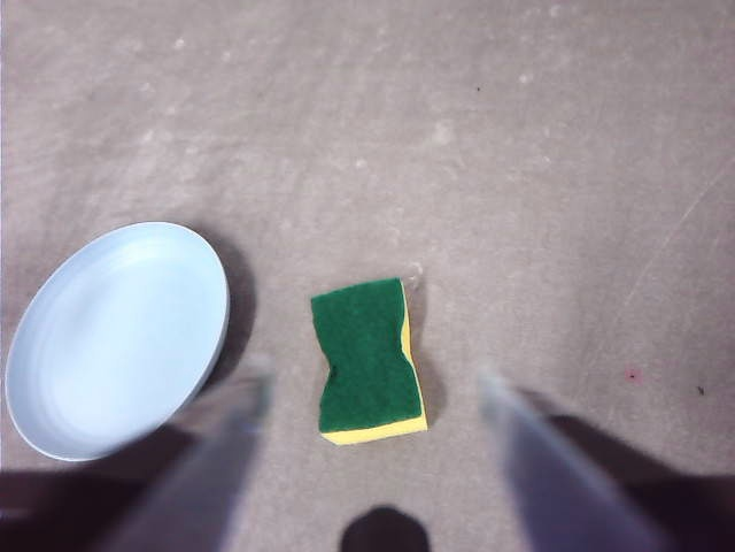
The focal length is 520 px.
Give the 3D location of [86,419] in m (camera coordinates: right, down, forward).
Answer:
(-0.229, 0.114, 0.411)

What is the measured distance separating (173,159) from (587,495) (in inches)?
21.11

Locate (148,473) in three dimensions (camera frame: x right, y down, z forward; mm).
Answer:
(-34, 29, 77)

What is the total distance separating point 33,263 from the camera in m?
0.519

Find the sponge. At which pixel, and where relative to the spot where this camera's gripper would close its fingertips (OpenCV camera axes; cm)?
(368, 358), offset (-0.6, 3.0, 21.0)

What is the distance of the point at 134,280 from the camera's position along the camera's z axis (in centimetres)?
46.5

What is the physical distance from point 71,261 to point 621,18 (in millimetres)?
536

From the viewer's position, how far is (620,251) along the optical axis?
0.361 metres

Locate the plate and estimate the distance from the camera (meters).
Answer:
[114, 338], 0.442 meters

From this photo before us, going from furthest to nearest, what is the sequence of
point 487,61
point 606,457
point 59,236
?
point 59,236 > point 487,61 > point 606,457

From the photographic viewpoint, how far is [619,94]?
420 mm

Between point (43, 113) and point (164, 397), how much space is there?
0.451 m

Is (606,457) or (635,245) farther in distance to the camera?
(635,245)

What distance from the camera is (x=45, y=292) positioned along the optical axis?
463 mm

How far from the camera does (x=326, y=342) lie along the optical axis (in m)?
0.354

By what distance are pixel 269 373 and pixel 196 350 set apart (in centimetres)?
31.8

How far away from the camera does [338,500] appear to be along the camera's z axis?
338 millimetres

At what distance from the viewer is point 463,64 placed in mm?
483

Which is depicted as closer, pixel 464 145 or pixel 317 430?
pixel 317 430
